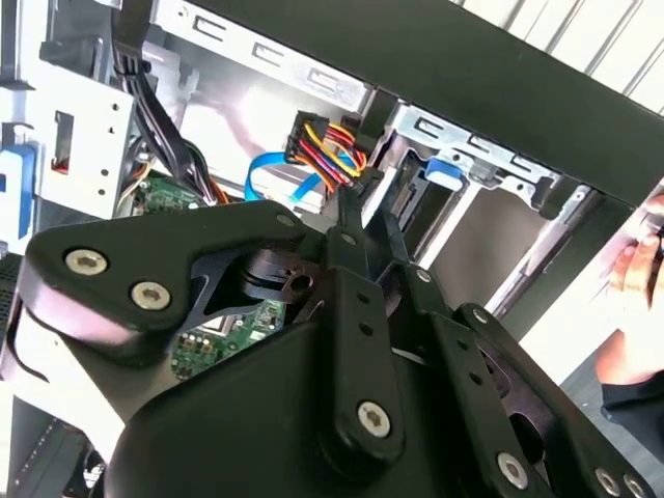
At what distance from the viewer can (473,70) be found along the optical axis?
0.496 ft

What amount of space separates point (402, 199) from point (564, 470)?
0.450 ft

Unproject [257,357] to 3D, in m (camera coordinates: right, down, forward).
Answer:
(-0.013, 0.021, 0.075)

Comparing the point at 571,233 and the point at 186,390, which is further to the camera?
the point at 571,233

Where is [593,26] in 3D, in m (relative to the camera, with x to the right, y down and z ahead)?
(0.194, -0.161, 0.299)

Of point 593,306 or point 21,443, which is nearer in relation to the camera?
point 21,443

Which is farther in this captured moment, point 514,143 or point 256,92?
point 256,92

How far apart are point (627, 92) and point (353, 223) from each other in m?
0.314

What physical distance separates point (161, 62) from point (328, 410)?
25.2 cm

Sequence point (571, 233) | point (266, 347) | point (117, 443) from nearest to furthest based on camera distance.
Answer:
1. point (117, 443)
2. point (266, 347)
3. point (571, 233)

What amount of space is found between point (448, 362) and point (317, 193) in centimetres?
24.0

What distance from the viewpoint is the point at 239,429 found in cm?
6.1

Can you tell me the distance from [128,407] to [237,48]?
13.0 centimetres

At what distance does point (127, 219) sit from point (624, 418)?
74.0cm

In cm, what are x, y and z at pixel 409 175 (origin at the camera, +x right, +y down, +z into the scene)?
(3.8, -3.4, 19.9)

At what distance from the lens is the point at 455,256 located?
0.312 m

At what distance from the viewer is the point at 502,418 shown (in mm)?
79

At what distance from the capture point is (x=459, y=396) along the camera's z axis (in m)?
0.079

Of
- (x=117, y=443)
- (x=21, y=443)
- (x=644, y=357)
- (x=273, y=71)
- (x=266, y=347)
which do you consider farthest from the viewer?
(x=644, y=357)

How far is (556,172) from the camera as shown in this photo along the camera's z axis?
176 millimetres

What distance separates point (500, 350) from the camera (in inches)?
4.32

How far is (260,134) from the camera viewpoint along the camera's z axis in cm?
33.5

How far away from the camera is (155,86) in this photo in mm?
257
